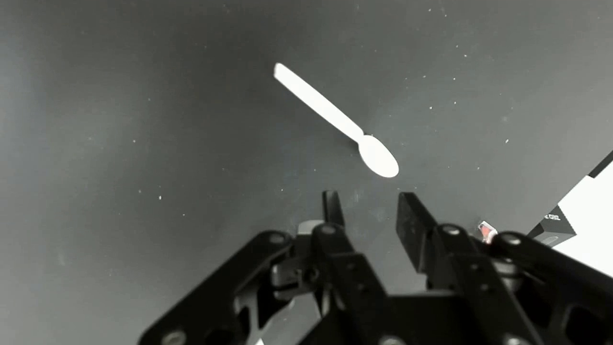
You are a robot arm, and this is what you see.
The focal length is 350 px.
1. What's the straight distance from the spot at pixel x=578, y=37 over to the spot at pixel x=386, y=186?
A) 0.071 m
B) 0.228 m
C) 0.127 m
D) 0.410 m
B
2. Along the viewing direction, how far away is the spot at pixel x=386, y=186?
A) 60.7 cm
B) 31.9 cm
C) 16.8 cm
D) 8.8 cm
B
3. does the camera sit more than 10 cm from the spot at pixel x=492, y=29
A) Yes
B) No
A
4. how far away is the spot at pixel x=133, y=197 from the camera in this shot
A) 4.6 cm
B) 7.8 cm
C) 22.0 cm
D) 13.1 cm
C
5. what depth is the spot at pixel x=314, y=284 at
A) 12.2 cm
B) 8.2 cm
A
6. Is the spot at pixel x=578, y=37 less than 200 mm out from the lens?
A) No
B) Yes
A
